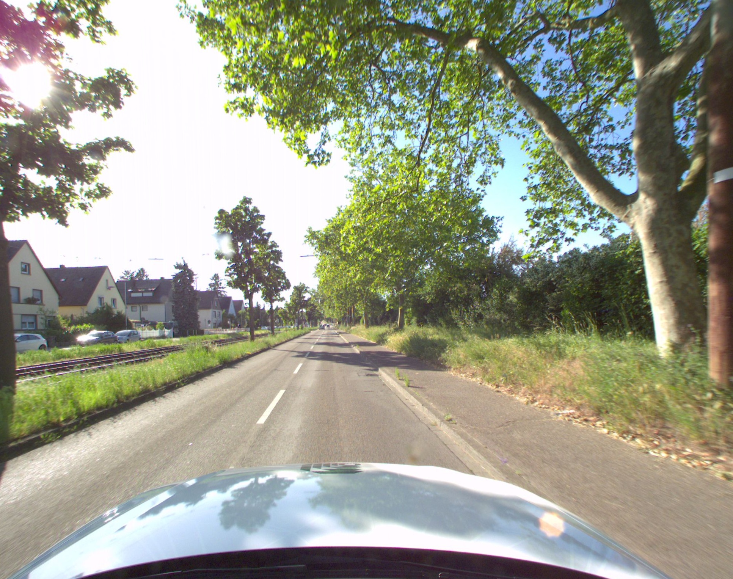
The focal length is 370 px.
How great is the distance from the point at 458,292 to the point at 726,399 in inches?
951

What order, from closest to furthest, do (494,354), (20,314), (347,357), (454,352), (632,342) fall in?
(632,342) < (494,354) < (454,352) < (347,357) < (20,314)

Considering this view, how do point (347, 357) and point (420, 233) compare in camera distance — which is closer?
point (420, 233)

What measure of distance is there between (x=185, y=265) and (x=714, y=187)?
72.2 m

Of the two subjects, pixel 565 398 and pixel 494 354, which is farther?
pixel 494 354

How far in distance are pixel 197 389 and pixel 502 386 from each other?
6822mm

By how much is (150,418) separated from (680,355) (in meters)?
7.74

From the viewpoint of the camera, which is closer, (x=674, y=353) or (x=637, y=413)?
(x=637, y=413)

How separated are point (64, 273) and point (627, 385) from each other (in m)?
60.6

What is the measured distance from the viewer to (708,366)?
443cm

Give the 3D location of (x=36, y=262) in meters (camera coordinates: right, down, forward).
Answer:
(-34.75, -2.96, 35.43)

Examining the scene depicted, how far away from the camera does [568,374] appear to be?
6.09 metres

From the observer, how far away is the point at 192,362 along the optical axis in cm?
1052

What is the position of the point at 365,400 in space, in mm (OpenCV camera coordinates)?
(-45, 2194, 7243)

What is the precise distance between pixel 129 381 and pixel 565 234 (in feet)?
37.4

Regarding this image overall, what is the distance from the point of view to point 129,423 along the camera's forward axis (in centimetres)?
539

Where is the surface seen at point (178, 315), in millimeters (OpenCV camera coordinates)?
(-34969, 4618, 64264)

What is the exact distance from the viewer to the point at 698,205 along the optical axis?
45.4 ft

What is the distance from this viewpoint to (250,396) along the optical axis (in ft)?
24.6

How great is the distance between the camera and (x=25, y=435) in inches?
166

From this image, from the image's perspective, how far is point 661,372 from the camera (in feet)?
15.3

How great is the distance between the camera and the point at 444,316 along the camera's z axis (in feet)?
108

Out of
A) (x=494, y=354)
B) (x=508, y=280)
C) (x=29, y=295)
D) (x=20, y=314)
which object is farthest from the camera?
(x=29, y=295)
